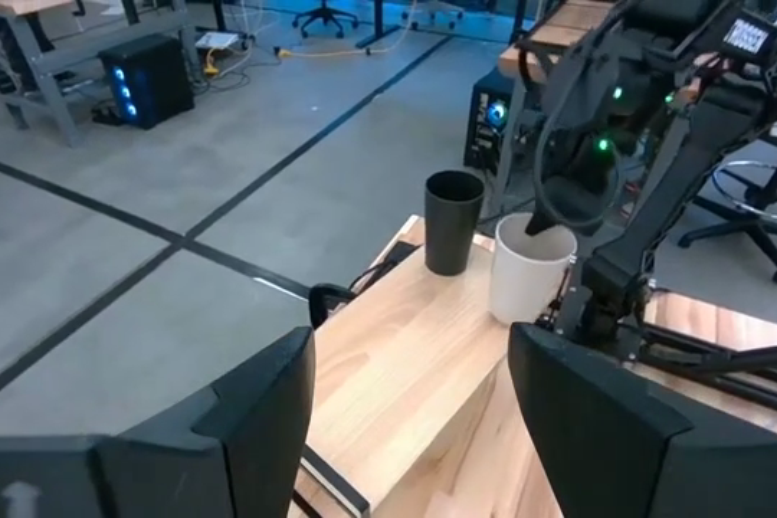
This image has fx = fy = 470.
At which pixel can you see a tall black cup, and how far away, in centimetres?

(452, 220), 59 centimeters

